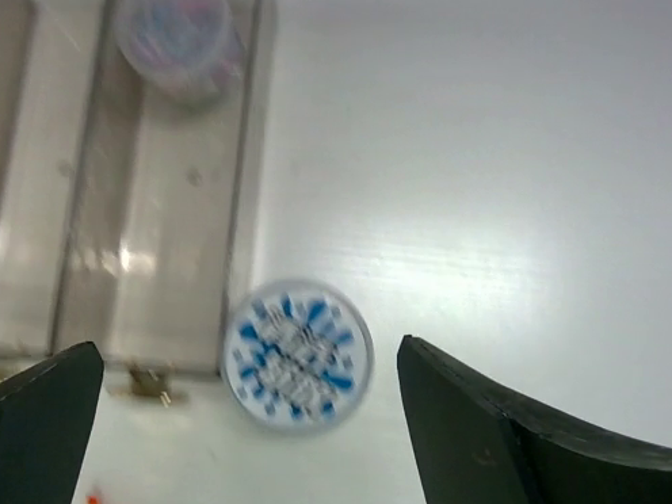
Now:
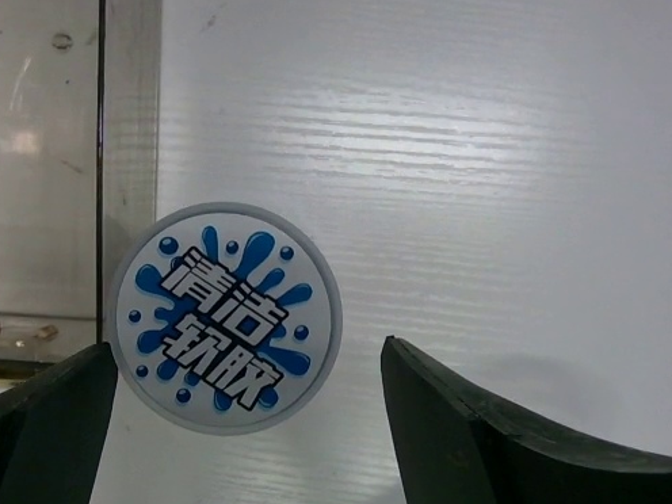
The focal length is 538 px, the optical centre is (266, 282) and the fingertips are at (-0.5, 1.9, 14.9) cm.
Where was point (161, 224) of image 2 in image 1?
[256, 293]
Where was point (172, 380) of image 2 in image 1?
[262, 398]
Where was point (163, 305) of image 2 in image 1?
[256, 347]
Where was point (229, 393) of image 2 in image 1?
[300, 408]
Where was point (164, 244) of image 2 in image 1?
[257, 307]
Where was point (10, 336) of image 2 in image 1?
[146, 370]
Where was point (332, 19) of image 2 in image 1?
[379, 175]
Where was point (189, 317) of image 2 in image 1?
[273, 355]
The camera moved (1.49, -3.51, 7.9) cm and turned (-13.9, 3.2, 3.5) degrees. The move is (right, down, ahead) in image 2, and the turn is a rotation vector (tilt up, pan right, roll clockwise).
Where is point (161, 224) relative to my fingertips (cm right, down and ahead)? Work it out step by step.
Same point in image 1: (256, 293)
Lens distortion: small
Without the rotation = (256, 293) rotated by (13.9, -3.2, -3.5) degrees = (222, 162)
Parallax in y = 162 - 224 = -62 px
Pixels from centre = 162 - 282 = -120 px
Depth = (focal length * move down - pixels from centre * move ahead) / parallax = (538 * (-3.51) - (-120) * 7.9) / (-62) = (-1888.38 - (-948)) / (-62) = -940.38 / (-62) = 15.2 cm
Right of the camera = (x - centre x) * depth / focal length = (161 - 266) * 15.2 / 538 = -3.0 cm
Down from the camera = (y - centre y) * depth / focal length = (224 - 282) * 15.2 / 538 = -1.6 cm
Offset = (right, down, depth) - fingertips = (-3.0, -1.6, 15.2) - (-0.5, 1.9, 14.9) = (-2.5, -3.5, 0.3) cm
Is that point where the fingertips would close? no
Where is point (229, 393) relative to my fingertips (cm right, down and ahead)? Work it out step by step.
Same point in image 1: (300, 408)
Lens distortion: small
Without the rotation = (300, 408) rotated by (13.9, -3.2, -3.5) degrees = (273, 274)
Parallax in y = 274 - 393 = -119 px
Pixels from centre = 274 - 282 = -8 px
Depth = (focal length * move down - pixels from centre * move ahead) / parallax = (538 * (-3.51) - (-8) * 7.9) / (-119) = (-1888.38 - (-63.2)) / (-119) = -1825.18 / (-119) = 15.3 cm
Right of the camera = (x - centre x) * depth / focal length = (229 - 266) * 15.3 / 538 = -1.1 cm
Down from the camera = (y - centre y) * depth / focal length = (393 - 282) * 15.3 / 538 = 3.2 cm
Offset = (right, down, depth) - fingertips = (-1.1, 3.2, 15.3) - (-0.5, 1.9, 14.9) = (-0.6, 1.3, 0.4) cm
Is that point where the fingertips would close? maybe
